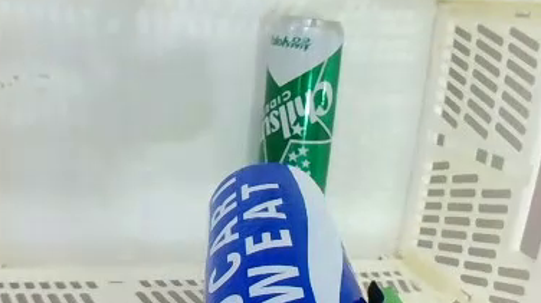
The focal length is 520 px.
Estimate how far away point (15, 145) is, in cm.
34.8
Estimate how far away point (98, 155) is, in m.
0.368
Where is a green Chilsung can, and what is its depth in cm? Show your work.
Location: (301, 98)
Edges: (264, 96), (335, 103)
Apparent size = √((335 - 264)² + (103 - 96)²) = 71 px
Physical size ≈ 5.0 cm
Depth = focal length × physical size / apparent size = 520 × 5.0 / 71 = 36.6 cm
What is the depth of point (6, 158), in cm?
34.8
